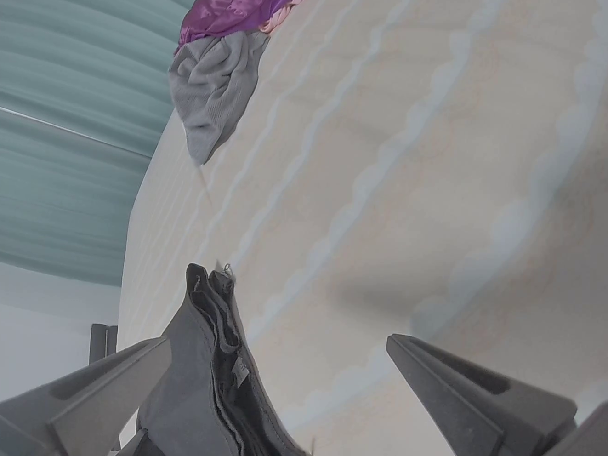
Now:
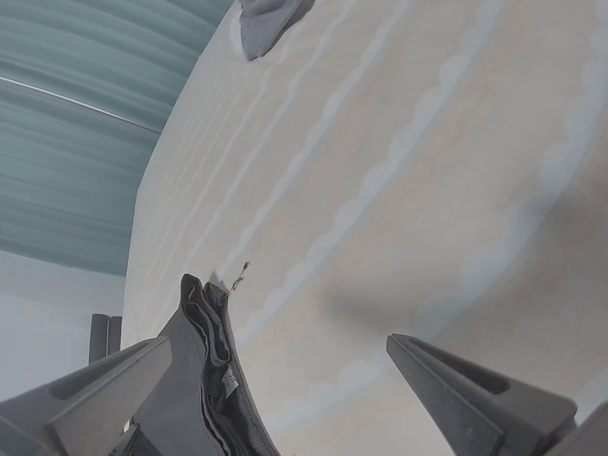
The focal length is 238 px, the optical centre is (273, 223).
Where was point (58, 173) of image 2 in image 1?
[55, 194]
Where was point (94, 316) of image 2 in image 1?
[94, 326]
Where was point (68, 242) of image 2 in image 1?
[66, 256]
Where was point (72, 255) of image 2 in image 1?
[70, 267]
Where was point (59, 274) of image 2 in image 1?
[58, 285]
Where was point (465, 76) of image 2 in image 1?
[274, 321]
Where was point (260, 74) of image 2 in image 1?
[197, 189]
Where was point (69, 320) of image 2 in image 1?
[69, 329]
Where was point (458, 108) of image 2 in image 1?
[263, 343]
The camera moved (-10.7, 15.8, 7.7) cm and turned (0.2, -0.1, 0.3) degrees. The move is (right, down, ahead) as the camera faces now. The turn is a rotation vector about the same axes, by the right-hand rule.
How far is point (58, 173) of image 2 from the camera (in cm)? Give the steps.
Same point in image 1: (55, 194)
Lens distortion: too large to triangulate
Depth by eye: about 136.3 cm
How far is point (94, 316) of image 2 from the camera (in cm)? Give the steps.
Same point in image 1: (94, 326)
Lens distortion: too large to triangulate
Depth by eye: about 183.3 cm
